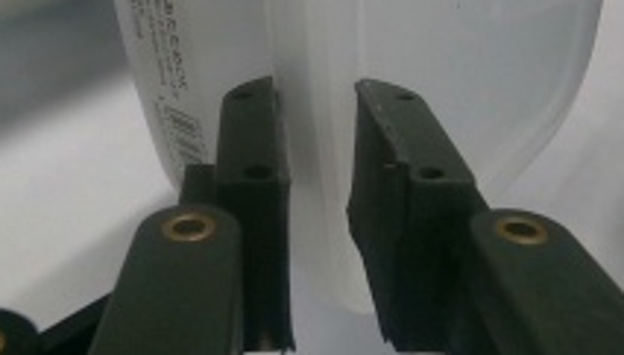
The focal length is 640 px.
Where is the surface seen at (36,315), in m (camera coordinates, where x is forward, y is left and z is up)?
(0.172, 0.076, -0.038)

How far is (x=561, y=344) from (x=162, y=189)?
165mm

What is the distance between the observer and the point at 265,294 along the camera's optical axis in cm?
8.4

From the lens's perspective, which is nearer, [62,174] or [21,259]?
[21,259]

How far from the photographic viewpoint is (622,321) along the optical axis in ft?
0.210

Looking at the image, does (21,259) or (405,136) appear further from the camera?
(21,259)

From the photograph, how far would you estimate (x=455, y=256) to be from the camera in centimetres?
8.1

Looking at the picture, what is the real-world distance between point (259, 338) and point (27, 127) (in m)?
0.153

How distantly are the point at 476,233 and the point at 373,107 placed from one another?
3.4 cm

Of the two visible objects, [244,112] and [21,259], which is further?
[21,259]

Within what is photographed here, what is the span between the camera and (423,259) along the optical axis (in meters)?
0.085

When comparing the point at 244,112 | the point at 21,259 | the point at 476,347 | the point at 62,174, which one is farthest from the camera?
the point at 62,174

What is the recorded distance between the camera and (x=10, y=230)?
0.183 metres

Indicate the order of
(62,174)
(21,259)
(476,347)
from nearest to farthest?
1. (476,347)
2. (21,259)
3. (62,174)

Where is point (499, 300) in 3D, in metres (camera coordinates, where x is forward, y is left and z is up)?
(0.069, -0.020, -0.013)

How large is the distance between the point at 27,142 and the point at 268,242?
148 millimetres

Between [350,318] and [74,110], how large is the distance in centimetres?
11.6

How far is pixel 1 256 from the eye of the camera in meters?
0.178

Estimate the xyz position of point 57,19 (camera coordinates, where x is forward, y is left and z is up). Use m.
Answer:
(0.235, 0.098, 0.061)

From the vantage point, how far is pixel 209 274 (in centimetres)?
6.9

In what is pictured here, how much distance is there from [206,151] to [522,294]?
4.31 inches

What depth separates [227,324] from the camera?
0.062m

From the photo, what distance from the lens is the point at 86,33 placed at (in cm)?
23.6
